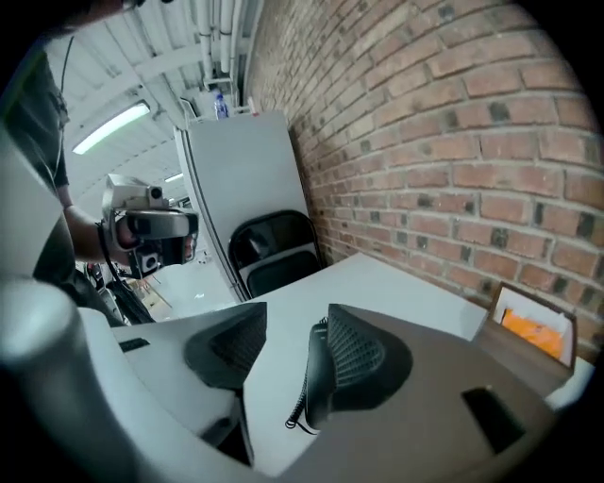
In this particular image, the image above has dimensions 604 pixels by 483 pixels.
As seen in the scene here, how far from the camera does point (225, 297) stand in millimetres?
2212

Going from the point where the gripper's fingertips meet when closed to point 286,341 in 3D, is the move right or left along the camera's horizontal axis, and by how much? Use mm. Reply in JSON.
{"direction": "left", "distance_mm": 29}

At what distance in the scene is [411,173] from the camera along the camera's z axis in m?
0.30

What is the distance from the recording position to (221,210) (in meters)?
0.62

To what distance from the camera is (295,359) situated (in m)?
0.26

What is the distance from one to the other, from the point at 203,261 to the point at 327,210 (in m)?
4.30

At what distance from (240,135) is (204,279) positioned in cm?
335.3

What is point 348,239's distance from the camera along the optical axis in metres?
0.66

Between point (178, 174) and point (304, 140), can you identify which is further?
point (178, 174)

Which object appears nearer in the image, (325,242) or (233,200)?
(233,200)

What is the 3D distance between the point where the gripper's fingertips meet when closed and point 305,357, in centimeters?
26.0

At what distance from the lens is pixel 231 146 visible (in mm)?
573

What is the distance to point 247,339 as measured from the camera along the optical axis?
0.232 feet

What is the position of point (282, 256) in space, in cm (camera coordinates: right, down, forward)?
(-9.8, 10.5, 76.1)

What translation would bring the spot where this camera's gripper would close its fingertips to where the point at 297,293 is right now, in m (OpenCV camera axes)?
(-0.003, 0.141, 0.358)

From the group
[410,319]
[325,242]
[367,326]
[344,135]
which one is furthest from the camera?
[325,242]

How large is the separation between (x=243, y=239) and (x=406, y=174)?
653mm

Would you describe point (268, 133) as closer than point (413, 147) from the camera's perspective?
No

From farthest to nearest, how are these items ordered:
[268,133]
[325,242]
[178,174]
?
[178,174], [325,242], [268,133]

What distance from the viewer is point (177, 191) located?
4.01m

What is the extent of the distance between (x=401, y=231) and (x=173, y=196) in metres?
6.49

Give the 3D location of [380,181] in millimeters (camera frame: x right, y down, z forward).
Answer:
(249, -172, 394)

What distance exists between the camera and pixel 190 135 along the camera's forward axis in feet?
1.58

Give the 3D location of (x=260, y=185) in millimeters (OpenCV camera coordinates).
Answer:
(-200, -252, 662)

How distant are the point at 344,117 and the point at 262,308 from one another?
589 millimetres

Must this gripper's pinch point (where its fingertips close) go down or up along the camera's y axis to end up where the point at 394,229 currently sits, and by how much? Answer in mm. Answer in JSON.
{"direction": "up", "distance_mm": 76}

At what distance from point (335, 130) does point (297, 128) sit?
336 millimetres
